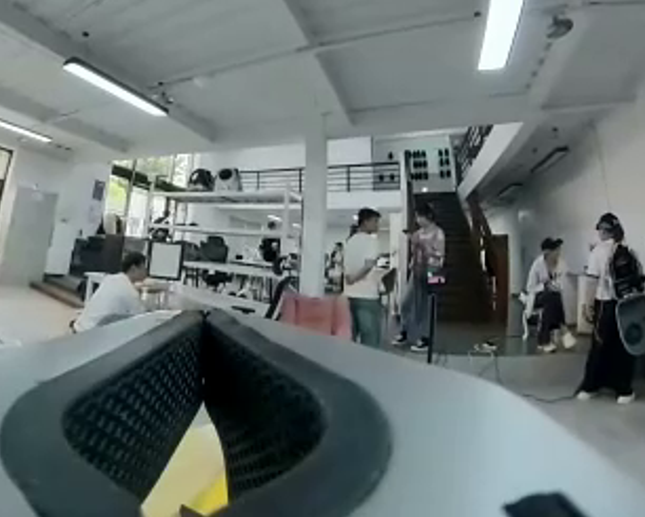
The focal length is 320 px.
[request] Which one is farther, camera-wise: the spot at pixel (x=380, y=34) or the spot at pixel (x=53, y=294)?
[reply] The spot at pixel (x=53, y=294).
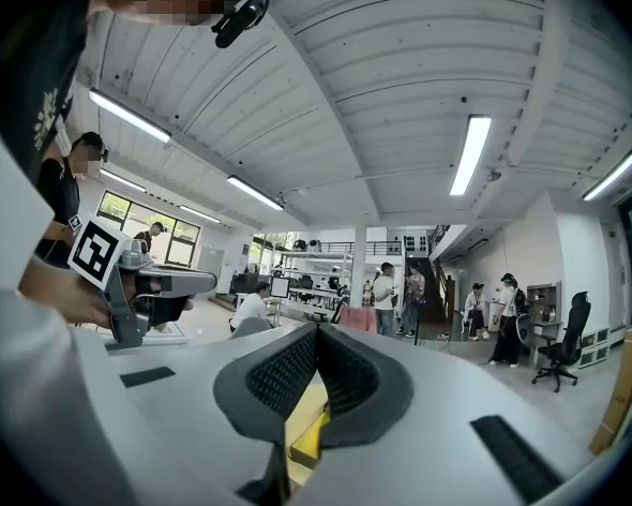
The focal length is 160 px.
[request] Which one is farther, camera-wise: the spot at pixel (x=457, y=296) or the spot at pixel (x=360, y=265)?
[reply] The spot at pixel (x=457, y=296).
